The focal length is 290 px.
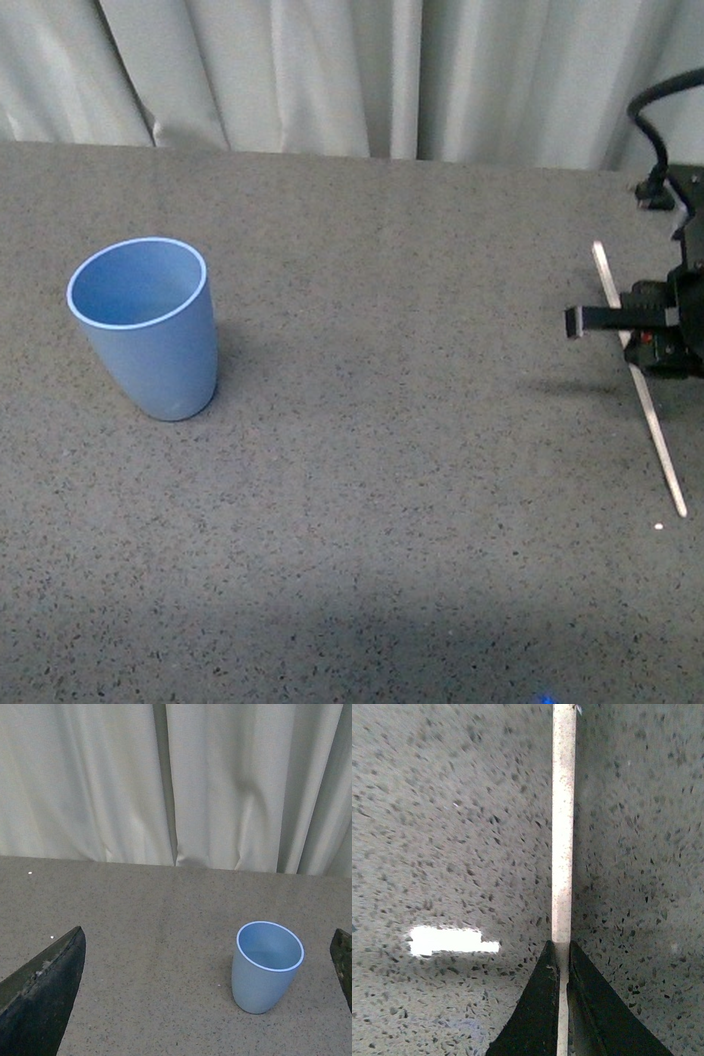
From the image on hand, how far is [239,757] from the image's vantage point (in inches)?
21.84

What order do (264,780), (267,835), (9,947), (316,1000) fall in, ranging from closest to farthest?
(316,1000)
(9,947)
(264,780)
(267,835)

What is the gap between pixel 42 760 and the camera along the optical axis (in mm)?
551

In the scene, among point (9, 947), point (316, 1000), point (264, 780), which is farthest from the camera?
point (264, 780)

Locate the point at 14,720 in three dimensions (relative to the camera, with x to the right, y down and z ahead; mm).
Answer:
(-279, -275, 508)

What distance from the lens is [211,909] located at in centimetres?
56.4

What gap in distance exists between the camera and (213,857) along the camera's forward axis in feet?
2.196

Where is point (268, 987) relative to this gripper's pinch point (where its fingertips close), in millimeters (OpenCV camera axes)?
(94, 102, 228)

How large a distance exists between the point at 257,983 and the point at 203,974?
0.114m

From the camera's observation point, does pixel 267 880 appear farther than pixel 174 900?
Yes

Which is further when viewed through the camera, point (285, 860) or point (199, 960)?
point (285, 860)

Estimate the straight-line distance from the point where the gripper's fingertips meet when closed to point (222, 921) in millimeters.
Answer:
441

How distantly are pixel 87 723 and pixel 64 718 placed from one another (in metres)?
0.042

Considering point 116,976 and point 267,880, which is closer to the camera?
point 116,976

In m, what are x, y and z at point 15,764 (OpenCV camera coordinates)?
(-0.307, -0.221, 0.562)

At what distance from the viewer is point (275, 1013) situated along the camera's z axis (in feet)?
1.250

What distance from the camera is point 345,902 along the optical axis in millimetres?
610

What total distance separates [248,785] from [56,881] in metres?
0.437

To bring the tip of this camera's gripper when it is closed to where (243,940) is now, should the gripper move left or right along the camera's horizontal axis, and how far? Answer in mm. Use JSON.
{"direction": "right", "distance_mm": 74}

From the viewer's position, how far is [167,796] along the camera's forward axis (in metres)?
0.590

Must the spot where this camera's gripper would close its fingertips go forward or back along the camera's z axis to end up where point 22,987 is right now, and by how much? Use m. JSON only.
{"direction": "back", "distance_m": 0.033}

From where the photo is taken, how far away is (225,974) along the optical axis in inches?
16.87

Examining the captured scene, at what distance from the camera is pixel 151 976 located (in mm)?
422

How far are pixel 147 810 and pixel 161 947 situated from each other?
0.287m

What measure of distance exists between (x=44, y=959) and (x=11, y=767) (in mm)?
612

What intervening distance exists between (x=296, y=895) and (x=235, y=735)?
0.344 metres

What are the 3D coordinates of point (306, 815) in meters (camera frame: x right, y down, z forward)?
(0.271, -0.133, 0.602)
